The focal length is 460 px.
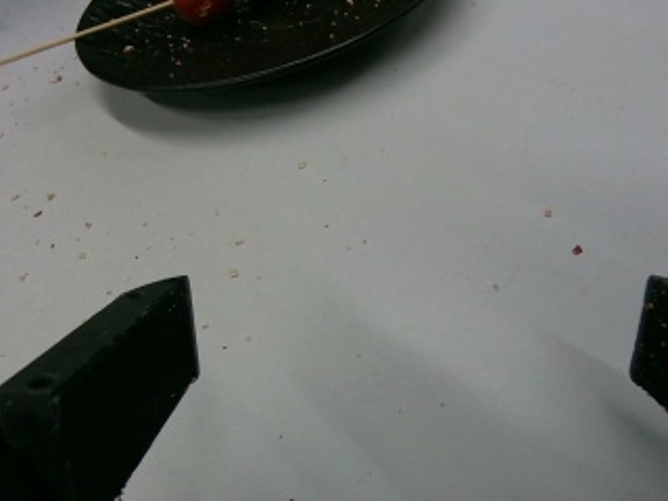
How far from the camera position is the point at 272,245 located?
0.158 m

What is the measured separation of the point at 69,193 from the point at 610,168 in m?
0.214

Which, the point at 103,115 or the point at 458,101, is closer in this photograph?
the point at 458,101

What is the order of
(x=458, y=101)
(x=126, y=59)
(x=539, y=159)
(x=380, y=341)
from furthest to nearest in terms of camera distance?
1. (x=126, y=59)
2. (x=458, y=101)
3. (x=539, y=159)
4. (x=380, y=341)

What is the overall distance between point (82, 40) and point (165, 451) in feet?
0.717

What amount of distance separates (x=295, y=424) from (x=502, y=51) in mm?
170

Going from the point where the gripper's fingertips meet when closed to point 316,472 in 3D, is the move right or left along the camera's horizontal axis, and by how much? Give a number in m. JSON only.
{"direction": "left", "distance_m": 0.022}

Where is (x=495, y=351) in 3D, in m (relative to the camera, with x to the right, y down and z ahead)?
(0.043, 0.027, 0.116)

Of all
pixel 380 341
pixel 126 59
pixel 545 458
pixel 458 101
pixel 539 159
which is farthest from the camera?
pixel 126 59

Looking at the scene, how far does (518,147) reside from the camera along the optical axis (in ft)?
0.509

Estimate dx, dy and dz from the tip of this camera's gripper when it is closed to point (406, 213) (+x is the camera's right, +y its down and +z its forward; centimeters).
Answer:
(0.6, -1.9, 4.0)

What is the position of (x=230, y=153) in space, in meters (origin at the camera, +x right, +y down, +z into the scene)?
(-0.043, -0.041, 0.194)

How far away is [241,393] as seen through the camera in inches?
5.06

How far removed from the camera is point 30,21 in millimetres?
340

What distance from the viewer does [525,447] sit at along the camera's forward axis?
0.101 metres

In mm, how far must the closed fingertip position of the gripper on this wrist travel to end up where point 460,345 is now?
26

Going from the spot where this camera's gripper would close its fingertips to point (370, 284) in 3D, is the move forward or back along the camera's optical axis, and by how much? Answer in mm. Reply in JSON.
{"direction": "forward", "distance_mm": 27}

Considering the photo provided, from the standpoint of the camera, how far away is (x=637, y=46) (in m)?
0.170

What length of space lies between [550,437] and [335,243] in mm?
84

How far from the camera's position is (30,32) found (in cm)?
32.9

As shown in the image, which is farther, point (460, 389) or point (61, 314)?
point (61, 314)

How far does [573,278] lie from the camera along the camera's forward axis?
122mm

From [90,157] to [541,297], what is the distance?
0.663 feet

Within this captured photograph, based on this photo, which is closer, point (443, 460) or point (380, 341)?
point (443, 460)

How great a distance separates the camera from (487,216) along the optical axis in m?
0.142

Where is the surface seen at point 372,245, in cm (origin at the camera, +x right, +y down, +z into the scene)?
(1.3, -0.2, 14.7)

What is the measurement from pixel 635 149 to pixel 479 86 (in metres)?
0.065
